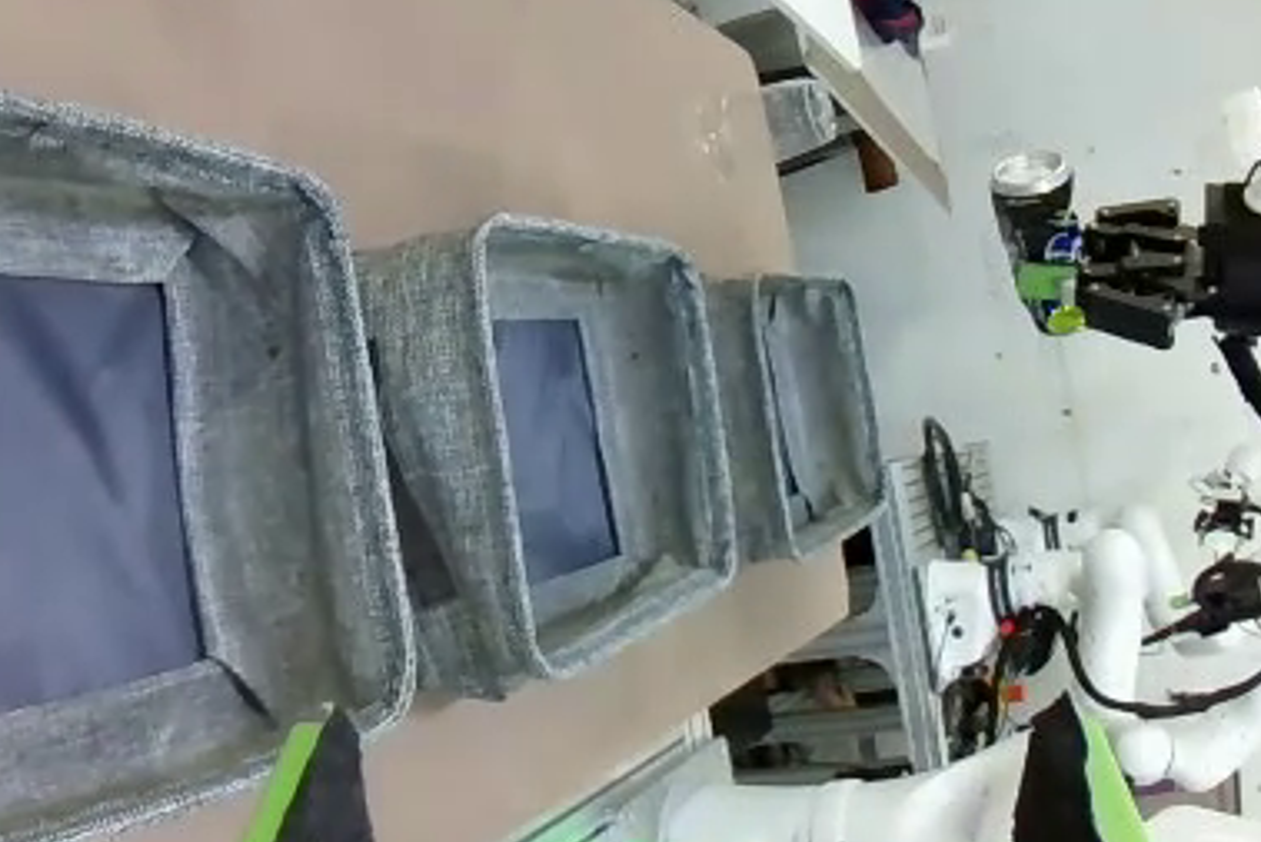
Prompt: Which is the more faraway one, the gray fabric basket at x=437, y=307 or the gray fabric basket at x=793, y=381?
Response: gray fabric basket at x=793, y=381

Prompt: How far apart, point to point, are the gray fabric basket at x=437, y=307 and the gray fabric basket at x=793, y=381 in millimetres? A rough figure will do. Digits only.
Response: 633

